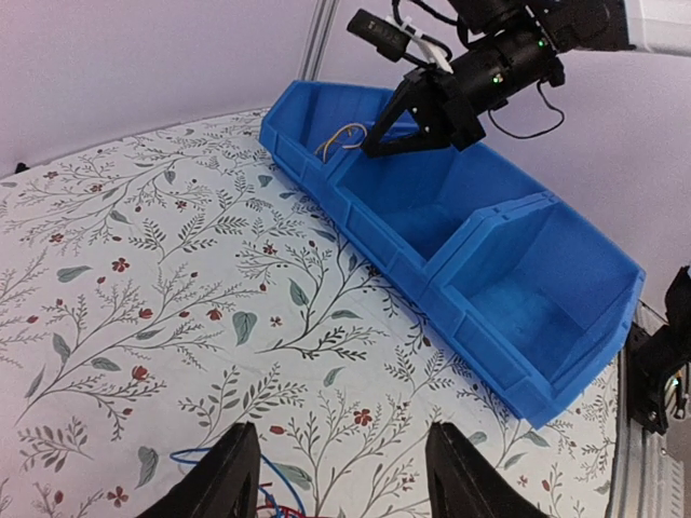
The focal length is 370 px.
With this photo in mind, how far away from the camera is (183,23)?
433 mm

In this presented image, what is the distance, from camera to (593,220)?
52.2cm

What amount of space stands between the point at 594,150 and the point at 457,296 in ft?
1.36

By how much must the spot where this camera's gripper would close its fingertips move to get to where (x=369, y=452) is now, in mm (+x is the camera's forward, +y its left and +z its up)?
(131, -18, -83)

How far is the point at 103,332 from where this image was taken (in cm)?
23.0

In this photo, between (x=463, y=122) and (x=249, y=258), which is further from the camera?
(x=249, y=258)

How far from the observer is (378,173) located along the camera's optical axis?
0.40m

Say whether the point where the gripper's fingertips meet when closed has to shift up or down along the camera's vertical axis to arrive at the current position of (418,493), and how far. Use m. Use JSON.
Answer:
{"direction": "down", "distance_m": 0.109}

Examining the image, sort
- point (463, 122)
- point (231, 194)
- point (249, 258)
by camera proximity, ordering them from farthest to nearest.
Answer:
point (231, 194) → point (249, 258) → point (463, 122)

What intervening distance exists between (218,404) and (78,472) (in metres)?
0.11

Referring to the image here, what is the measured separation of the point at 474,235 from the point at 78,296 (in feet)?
1.07

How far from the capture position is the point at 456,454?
0.07 metres

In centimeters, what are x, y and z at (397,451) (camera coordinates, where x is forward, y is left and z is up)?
(23.0, -3.9, -13.8)

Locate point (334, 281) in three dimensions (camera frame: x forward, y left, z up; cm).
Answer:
(34.5, 0.7, -2.5)

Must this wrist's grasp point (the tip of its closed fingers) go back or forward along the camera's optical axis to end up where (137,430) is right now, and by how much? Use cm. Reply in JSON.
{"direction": "forward", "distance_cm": 9.5}

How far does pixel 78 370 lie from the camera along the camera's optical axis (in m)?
0.20

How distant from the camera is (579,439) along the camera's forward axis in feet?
0.88

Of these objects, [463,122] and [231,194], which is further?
[231,194]

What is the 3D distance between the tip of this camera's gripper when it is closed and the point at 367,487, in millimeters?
150

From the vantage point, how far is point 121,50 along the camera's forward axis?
0.38m

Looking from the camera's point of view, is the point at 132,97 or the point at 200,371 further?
the point at 132,97

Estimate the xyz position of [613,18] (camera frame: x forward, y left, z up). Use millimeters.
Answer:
(198, -219, 190)

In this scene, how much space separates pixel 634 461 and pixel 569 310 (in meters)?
0.21

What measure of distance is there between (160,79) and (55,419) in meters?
0.48

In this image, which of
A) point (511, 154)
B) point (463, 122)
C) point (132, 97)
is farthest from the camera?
point (511, 154)

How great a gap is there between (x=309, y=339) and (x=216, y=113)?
19.31 inches

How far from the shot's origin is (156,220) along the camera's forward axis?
336 millimetres
